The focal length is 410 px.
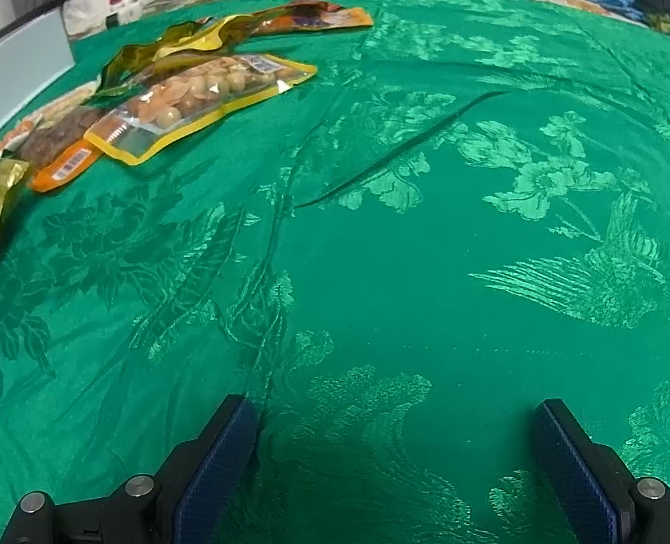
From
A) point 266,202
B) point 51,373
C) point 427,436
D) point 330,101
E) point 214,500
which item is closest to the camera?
point 214,500

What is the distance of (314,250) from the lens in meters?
0.163

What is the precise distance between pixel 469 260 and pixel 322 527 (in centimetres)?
10.8

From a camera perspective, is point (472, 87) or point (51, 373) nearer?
point (51, 373)

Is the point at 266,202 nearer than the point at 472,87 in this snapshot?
Yes

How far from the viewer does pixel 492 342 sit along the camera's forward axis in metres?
0.129

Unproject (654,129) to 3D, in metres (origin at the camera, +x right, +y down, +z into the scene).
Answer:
(0.221, -0.106, 0.213)

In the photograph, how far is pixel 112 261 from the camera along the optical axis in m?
0.175

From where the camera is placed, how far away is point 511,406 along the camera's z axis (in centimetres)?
11.4

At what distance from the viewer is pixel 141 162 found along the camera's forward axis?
0.209 metres

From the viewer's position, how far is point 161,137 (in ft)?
0.691

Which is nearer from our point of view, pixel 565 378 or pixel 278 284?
pixel 565 378

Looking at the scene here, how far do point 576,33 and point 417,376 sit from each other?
1.522 feet

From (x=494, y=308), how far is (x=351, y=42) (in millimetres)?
289

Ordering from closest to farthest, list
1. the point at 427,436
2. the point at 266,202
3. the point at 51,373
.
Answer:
the point at 427,436 < the point at 51,373 < the point at 266,202

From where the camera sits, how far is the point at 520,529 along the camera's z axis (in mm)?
90

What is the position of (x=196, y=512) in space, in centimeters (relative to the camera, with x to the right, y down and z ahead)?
(-3.1, 4.9, 7.2)

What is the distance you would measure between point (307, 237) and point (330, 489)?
0.325ft

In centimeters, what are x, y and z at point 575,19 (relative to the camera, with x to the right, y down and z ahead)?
(30.6, -34.8, 40.5)

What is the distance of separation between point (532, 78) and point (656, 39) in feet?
1.281

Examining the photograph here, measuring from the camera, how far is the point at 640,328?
123 millimetres

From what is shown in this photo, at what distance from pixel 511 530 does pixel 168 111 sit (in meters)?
0.258

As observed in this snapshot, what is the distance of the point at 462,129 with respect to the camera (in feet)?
0.697
